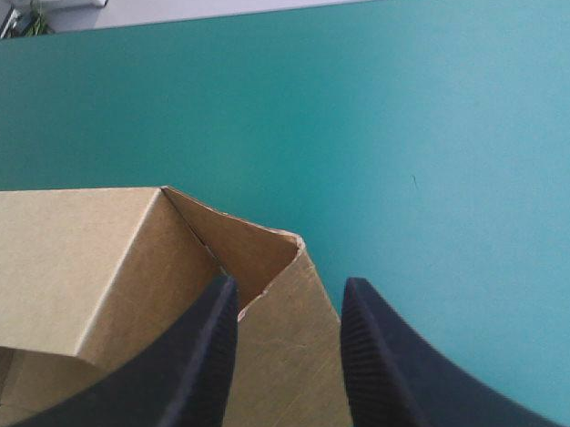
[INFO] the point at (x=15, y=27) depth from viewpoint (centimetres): 81.0
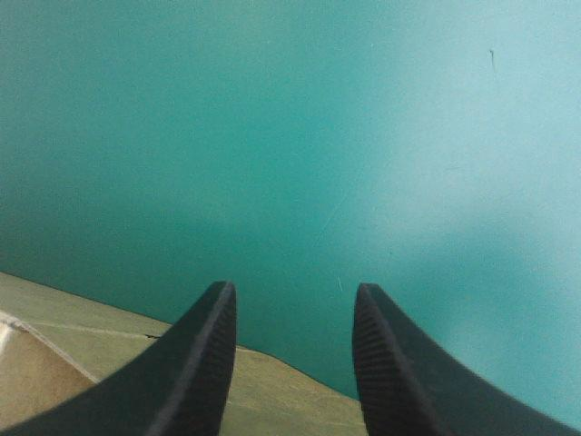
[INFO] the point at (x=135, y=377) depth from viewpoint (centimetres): 7.5
